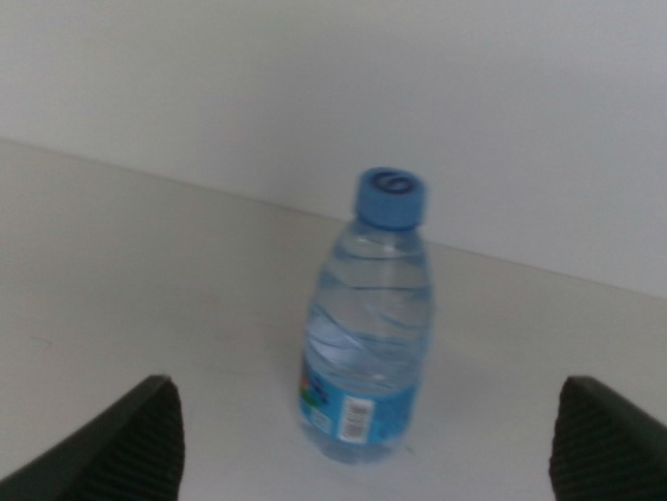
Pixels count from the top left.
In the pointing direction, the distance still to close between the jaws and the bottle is 16.4 cm.
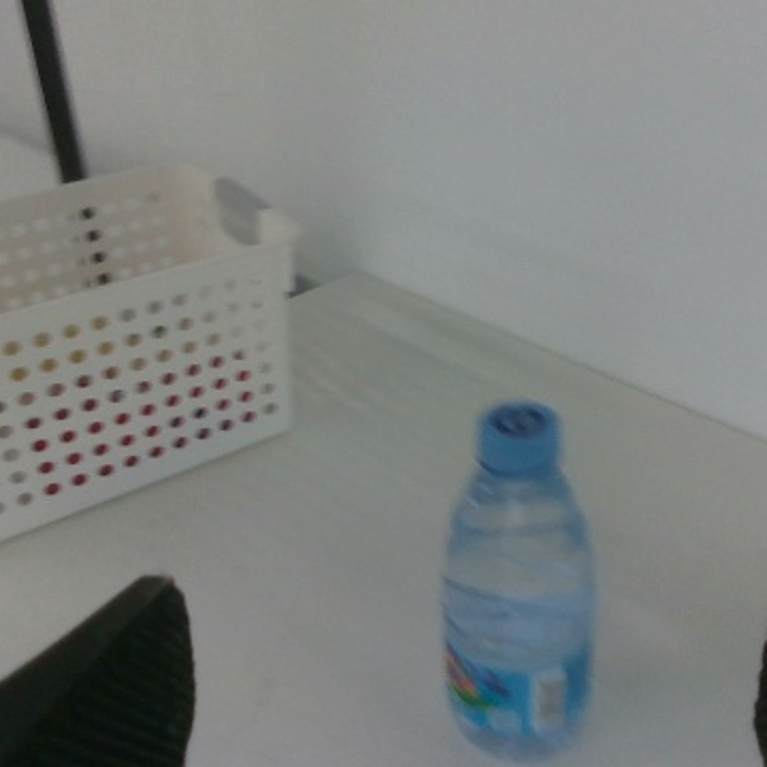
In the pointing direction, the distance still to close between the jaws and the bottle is 21.5 cm.
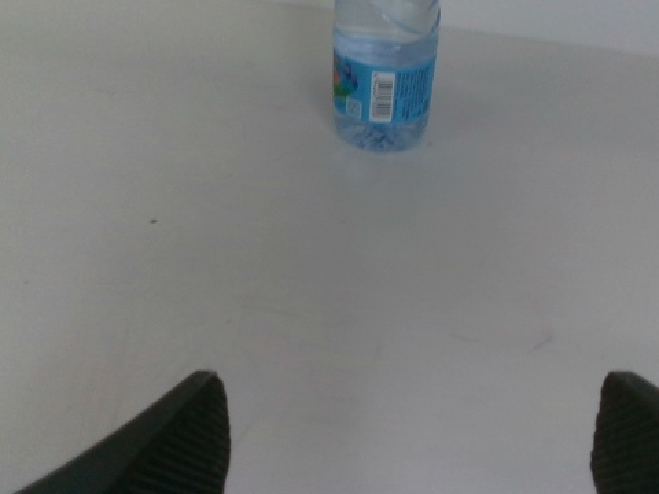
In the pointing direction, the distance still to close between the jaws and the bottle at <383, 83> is 27.7 cm.
